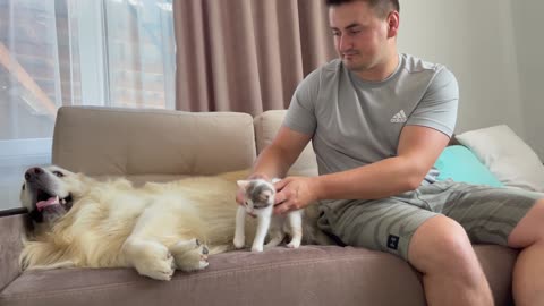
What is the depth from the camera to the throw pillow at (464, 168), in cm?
203.9
